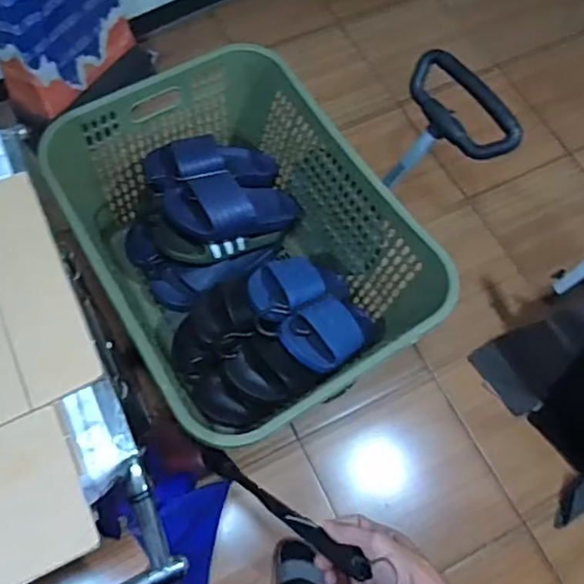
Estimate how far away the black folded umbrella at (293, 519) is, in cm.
70.7
